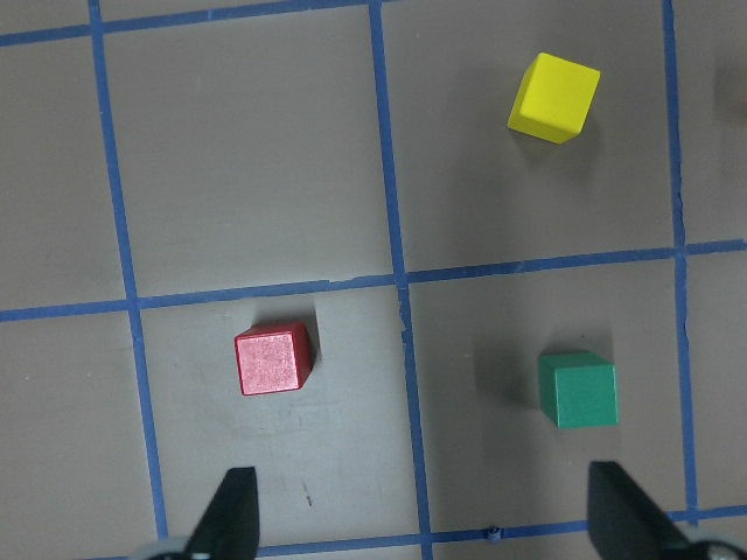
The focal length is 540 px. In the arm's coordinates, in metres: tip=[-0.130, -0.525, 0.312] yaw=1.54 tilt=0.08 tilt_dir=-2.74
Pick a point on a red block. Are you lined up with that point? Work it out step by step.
Red block: at (273, 352)
Spot straight below the gripper: (406, 333)
Error right in the picture ≈ -0.109 m
Error up in the picture ≈ -0.008 m
Picture right, in the arm's axes = (cos(yaw), sin(yaw)) = (cos(1.54), sin(1.54)) = (0.031, 1.000)
Picture up, in the arm's axes = (-sin(yaw), cos(yaw)) = (-1.000, 0.031)
Move = error right × picture right + error up × picture up = -0.109 × (0.031, 1.000) + (-0.008) × (-1.000, 0.031) = (0.005, -0.109) m
New position = tip + move = (-0.130, -0.525) + (0.005, -0.109) = (-0.125, -0.634) m
Distance to move = √(0.005² + (-0.109)²) = 0.109 m
Lined up (within 0.02 m)? 0.109 ≥ 0.02, so no
